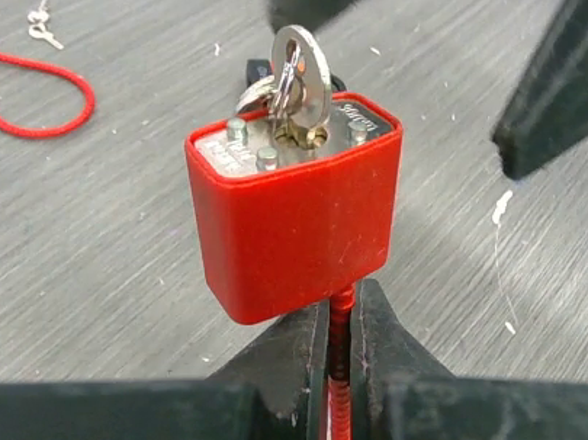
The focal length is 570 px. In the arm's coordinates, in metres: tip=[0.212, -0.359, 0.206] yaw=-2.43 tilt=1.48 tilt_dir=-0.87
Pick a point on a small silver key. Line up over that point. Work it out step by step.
Small silver key: pixel (296, 68)
Spot straight below the gripper: (335, 288)
Gap right in the image ≈ -0.016 m
Gap up in the image ≈ 0.001 m
Image right, in the arm's axes = (cos(yaw), sin(yaw)) = (cos(-2.43), sin(-2.43)) = (-0.757, -0.653)
Image up, in the arm's axes = (-sin(yaw), cos(yaw)) = (0.653, -0.757)
Move = gap right × image right + gap up × image up = -0.016 × (-0.757, -0.653) + 0.001 × (0.653, -0.757) = (0.013, 0.010) m
Goal = tip + move = (0.212, -0.359) + (0.013, 0.010) = (0.225, -0.349) m
Length of the move = √(0.013² + 0.010²) = 0.016 m
Lined up already (within 0.02 m)? 0.016 < 0.02, so yes
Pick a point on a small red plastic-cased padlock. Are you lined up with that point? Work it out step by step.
Small red plastic-cased padlock: pixel (294, 221)
Spot straight below the gripper: (335, 288)
Gap right in the image ≈ -0.015 m
Gap up in the image ≈ -0.020 m (as if seen from straight overhead; perspective puts the point's pixel above the landing spot)
Image right, in the arm's axes = (cos(yaw), sin(yaw)) = (cos(-2.43), sin(-2.43)) = (-0.757, -0.653)
Image up, in the arm's axes = (-sin(yaw), cos(yaw)) = (0.653, -0.757)
Move = gap right × image right + gap up × image up = -0.015 × (-0.757, -0.653) + (-0.020) × (0.653, -0.757) = (-0.002, 0.025) m
Goal = tip + move = (0.212, -0.359) + (-0.002, 0.025) = (0.210, -0.334) m
Length of the move = √((-0.002)² + 0.025²) = 0.025 m
Lined up (within 0.02 m)? 0.025 ≥ 0.02, so no
